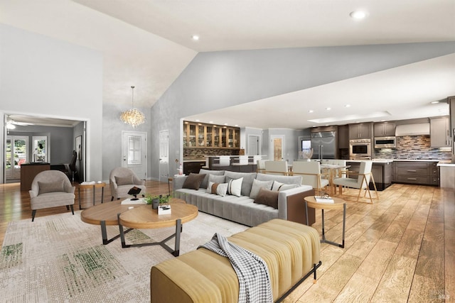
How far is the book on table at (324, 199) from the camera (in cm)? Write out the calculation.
Opposite edges: (315, 199), (334, 200)
Physical size ≈ 25.0 cm
Size in the image = √((334 − 315)² + (200 − 199)²) = 19 px
Focal length ≈ 220 px
Distance = focal length × physical size ÷ size in the image = 220 × 25.0 ÷ 19 = 289.5 cm
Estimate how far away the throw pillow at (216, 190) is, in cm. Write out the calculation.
Opposite edges: (206, 189), (227, 189)
Physical size ≈ 39.2 cm
Size in the image = 227 − 206 = 21 px
Distance = focal length × physical size ÷ size in the image = 220 × 39.2 ÷ 21 = 410.7 cm
